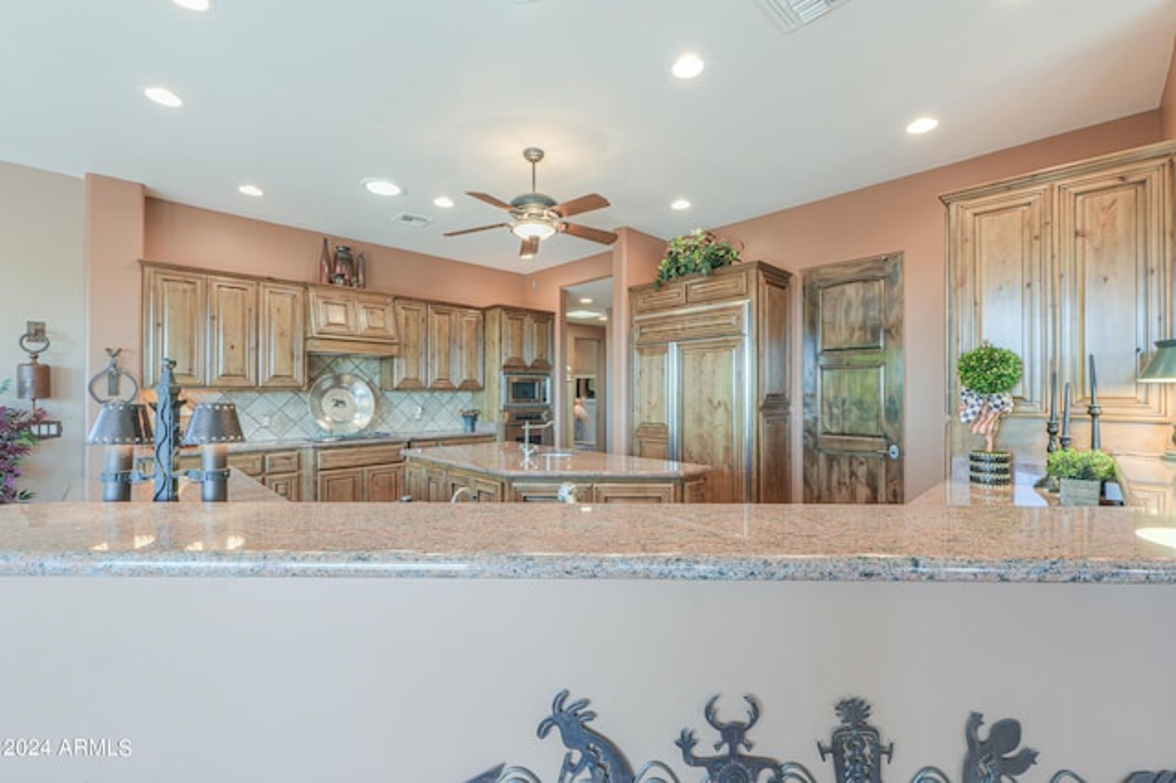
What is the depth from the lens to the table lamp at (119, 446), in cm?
155.9
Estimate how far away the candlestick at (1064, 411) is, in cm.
227.9
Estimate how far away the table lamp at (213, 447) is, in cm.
153.2
